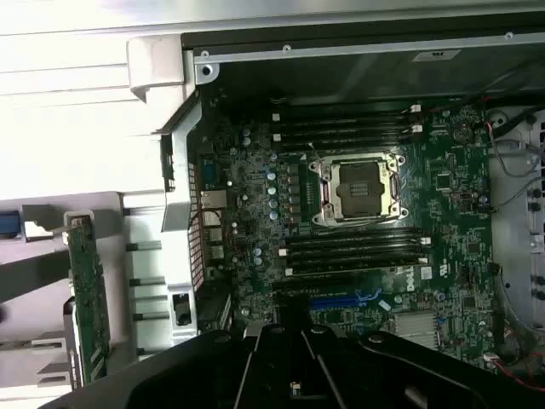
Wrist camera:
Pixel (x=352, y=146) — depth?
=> 35.2 cm
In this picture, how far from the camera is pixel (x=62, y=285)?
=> 36.8 cm
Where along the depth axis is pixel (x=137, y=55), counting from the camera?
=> 20.2 cm
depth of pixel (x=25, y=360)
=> 36.9 cm
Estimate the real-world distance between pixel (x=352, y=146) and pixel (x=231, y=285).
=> 19.4 cm
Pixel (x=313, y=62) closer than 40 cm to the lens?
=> yes
